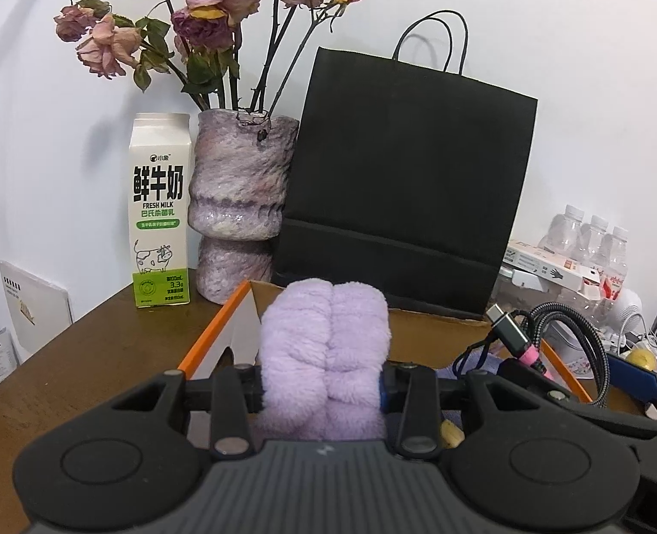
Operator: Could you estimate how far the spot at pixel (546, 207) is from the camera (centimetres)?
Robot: 41.3
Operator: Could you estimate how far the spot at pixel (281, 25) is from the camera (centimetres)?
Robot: 27.4
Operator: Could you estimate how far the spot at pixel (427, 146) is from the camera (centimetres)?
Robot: 31.2
